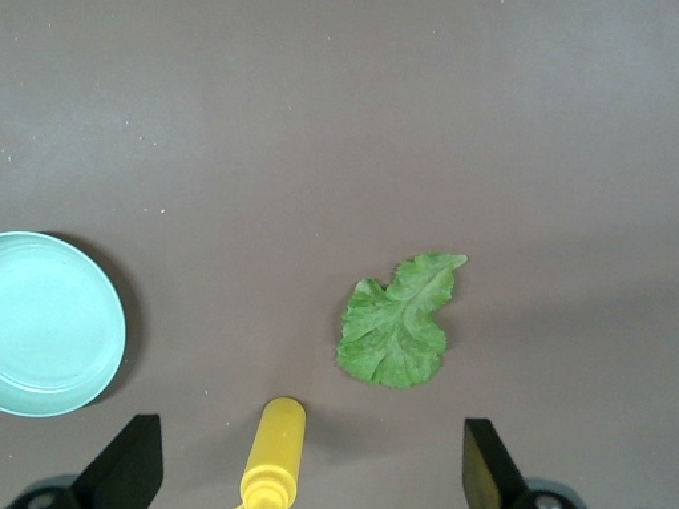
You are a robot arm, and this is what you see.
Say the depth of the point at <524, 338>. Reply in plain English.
Roughly 55.1 centimetres from the viewpoint.
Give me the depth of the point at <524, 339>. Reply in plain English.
Close to 55.1 centimetres.
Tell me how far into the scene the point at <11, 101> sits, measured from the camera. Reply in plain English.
Its depth is about 52.1 centimetres.
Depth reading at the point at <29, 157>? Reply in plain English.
The camera is 53.0 centimetres from the point at <29, 157>.
